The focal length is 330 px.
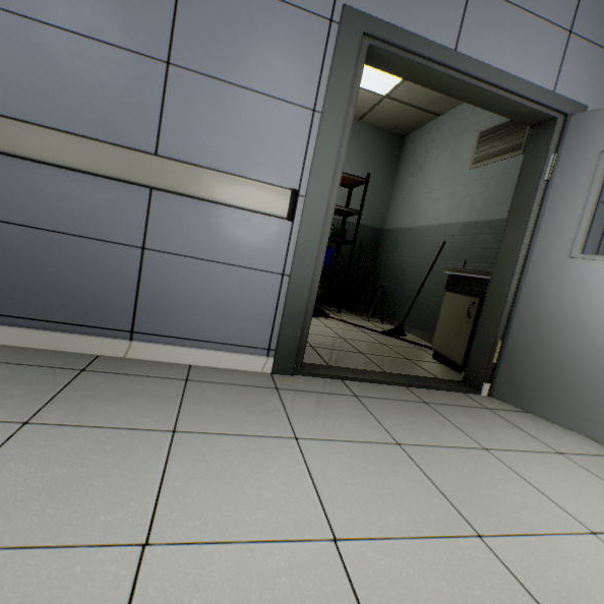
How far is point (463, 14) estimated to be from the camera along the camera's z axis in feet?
6.63

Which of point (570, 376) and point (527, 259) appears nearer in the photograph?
point (570, 376)

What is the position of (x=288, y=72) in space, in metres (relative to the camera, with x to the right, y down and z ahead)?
(-0.08, -1.30, 1.84)

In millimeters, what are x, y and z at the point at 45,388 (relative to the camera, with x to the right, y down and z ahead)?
(-1101, 372, 1375)

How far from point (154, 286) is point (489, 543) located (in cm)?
187

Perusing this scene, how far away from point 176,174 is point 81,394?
1.17 m

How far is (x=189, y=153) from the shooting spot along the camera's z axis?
1.79m

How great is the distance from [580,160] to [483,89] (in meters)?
0.78

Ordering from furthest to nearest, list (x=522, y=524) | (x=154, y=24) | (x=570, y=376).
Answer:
(x=570, y=376), (x=154, y=24), (x=522, y=524)

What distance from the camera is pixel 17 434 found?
107 centimetres

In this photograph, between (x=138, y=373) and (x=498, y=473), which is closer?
(x=498, y=473)

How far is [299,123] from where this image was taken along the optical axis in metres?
1.90

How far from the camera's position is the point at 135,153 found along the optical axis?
167 cm

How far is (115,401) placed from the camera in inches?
54.9

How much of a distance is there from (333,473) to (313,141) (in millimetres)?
1750

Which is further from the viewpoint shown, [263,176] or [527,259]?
[527,259]

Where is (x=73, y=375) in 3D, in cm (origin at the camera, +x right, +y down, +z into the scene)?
(-109, 35, 154)

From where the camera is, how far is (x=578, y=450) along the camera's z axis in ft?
6.19

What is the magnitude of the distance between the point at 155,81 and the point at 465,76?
188cm

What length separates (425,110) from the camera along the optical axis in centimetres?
492

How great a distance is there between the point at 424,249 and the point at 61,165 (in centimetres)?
443

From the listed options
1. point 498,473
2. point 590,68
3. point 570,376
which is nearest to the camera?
point 498,473

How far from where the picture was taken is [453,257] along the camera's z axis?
167 inches
